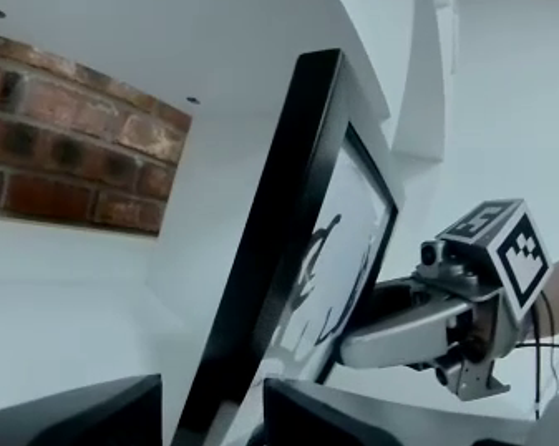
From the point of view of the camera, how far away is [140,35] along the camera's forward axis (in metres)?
0.128

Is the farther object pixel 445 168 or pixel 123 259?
pixel 445 168

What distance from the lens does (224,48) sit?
0.140 metres

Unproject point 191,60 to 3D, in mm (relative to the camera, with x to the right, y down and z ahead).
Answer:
(-57, -118, 158)

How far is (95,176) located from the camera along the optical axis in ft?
0.895

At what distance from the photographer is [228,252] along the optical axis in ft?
0.720

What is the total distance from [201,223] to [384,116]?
18.2 centimetres

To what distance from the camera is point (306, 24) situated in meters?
0.108

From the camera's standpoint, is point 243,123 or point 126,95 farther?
point 126,95

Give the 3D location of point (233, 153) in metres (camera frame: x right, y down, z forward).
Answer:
(-0.042, -0.067, 0.233)

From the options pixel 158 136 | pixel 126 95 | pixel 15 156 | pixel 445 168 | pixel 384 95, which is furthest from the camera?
pixel 445 168

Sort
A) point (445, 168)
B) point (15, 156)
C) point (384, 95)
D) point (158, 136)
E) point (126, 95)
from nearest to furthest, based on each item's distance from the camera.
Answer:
1. point (384, 95)
2. point (15, 156)
3. point (126, 95)
4. point (158, 136)
5. point (445, 168)

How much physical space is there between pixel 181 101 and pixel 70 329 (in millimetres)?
243

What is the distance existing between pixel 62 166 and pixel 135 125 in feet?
0.385

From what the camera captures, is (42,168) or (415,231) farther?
(415,231)

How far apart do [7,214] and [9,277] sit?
0.093 metres

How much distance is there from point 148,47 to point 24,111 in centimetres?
19.3

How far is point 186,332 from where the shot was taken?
0.749 ft

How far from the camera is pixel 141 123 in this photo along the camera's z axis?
315mm

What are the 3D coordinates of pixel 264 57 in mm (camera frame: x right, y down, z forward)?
(-5, -102, 143)

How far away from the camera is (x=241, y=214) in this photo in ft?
0.714

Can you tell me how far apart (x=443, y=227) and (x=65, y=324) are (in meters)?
0.890

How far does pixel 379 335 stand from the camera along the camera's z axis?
15.0cm
